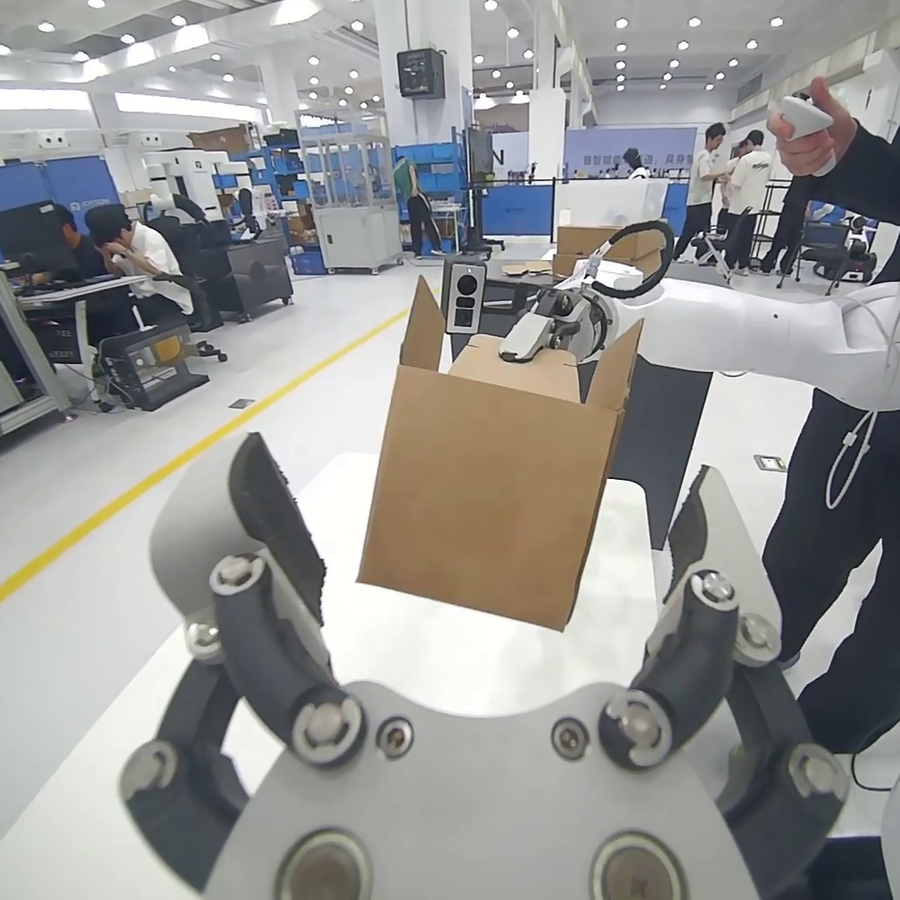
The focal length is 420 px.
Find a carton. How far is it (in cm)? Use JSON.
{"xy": [490, 490], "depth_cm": 14.2}
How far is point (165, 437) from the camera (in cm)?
224.0
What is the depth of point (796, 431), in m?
2.129
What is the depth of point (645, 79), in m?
6.140
